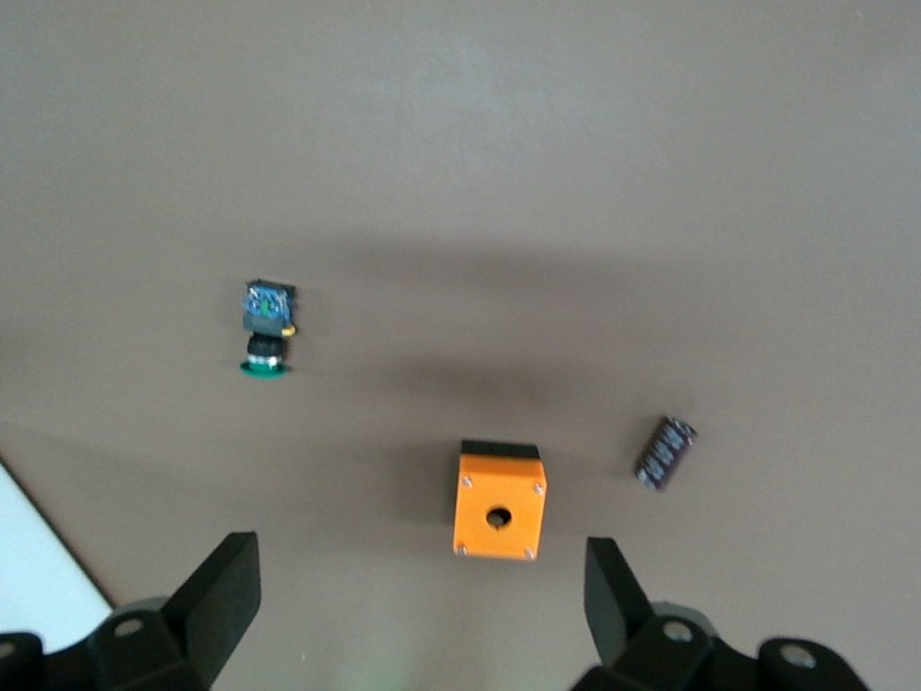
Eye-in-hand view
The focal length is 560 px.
Ignoring sideways offset, the orange box near <500, 478> is ahead of the fingertips along the gripper's axis by 0.29 m.
The horizontal offset in the image from the tool tip to the orange box near <500, 478> is 0.04 m right.
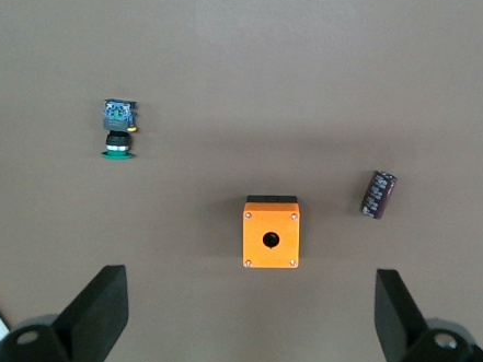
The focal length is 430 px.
Ignoring sideways offset, the orange box near <272, 217> is ahead of the fingertips along the gripper's axis by 0.37 m.
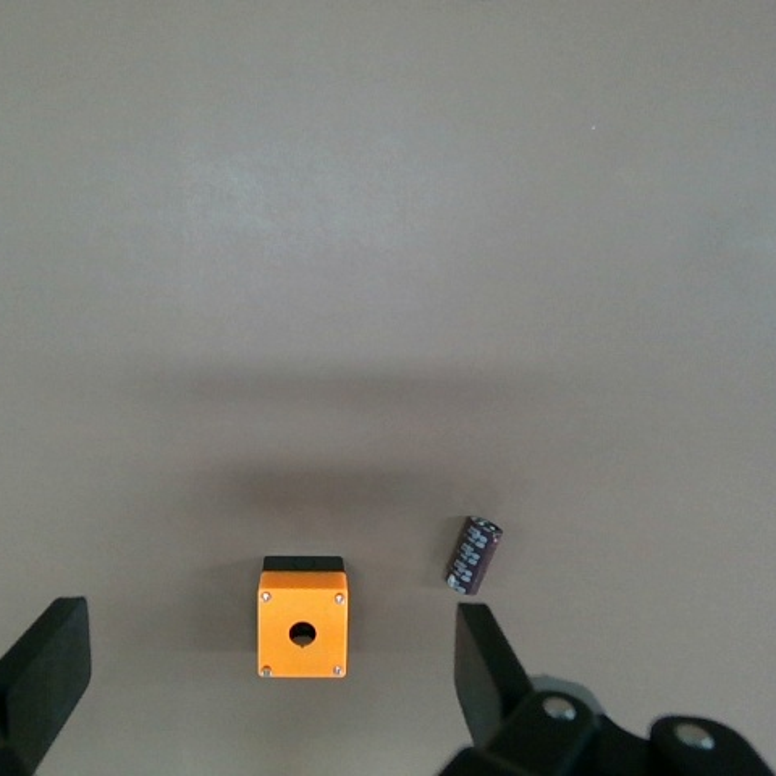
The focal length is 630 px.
Ignoring sideways offset, the orange box near <303, 597> is ahead of the fingertips along the gripper's axis by 0.32 m.
